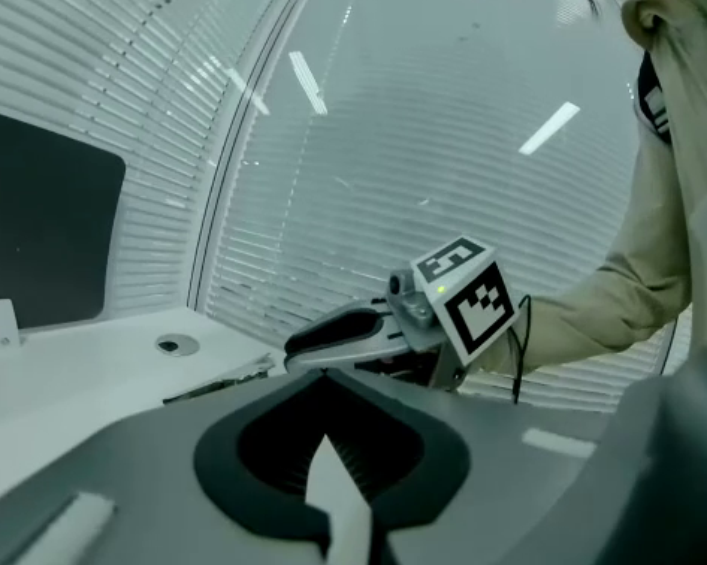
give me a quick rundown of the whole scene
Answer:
A person in a beige long-sleeved top is next to a gripper device with a cube of black-and-white square markers on it. A white desk with a dark panel above it is on the left, and blinds and glass with light reflections fill the background. The camera's own gripper, with dark padded edges, takes up the bottom of the frame, with a pale pointed piece in the middle.
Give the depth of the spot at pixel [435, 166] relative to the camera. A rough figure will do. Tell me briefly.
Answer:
Looks like 38 cm.
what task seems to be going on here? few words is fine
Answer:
Someone operating a hand-held gripper near a desk
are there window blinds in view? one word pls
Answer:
Yes
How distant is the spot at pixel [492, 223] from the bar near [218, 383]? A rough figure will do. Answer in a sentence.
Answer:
I get 48 cm.
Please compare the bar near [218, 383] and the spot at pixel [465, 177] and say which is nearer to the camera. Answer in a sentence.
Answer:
It's the bar near [218, 383].
